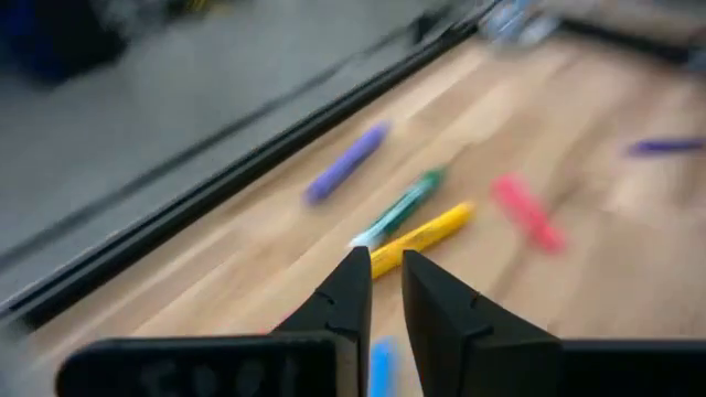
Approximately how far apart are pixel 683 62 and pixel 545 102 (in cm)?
22.4

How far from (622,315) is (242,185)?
328 mm

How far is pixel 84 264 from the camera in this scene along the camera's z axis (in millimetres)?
268

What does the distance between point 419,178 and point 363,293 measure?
0.281 meters

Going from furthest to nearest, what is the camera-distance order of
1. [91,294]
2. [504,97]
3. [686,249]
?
[504,97] → [686,249] → [91,294]

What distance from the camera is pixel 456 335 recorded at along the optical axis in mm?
63

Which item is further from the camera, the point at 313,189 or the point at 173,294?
the point at 313,189

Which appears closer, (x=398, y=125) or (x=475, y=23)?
(x=398, y=125)

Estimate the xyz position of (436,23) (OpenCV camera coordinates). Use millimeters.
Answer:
(119, -265, 529)

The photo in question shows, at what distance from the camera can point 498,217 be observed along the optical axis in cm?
31.6

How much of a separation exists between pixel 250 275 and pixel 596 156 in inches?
14.26

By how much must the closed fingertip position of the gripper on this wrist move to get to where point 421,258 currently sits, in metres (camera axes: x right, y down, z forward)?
(0.008, -0.004, -0.012)

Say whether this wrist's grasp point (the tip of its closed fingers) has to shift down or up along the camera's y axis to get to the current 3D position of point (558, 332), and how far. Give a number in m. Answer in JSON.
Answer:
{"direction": "down", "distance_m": 0.073}

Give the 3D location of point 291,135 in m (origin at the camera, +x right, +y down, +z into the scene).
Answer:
(-0.066, -0.068, 0.364)

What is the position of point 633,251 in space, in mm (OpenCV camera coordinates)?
(231, 42, 294)

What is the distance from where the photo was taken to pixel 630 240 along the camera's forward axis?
11.88 inches

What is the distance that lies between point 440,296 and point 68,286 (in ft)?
0.967

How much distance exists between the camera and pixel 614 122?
410mm

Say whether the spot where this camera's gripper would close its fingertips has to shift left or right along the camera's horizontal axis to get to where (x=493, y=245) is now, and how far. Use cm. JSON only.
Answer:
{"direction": "right", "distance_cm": 10.4}

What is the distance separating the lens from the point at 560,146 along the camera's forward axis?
0.382 metres

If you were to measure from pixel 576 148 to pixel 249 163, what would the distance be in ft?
1.114

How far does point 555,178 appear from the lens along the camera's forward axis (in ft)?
1.149

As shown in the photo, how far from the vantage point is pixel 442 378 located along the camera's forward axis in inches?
2.75

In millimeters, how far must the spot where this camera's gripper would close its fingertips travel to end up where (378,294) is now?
165

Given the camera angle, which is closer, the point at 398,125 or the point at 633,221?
the point at 633,221

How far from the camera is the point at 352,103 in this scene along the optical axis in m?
0.406

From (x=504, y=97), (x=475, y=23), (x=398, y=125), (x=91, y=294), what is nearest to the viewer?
(x=91, y=294)
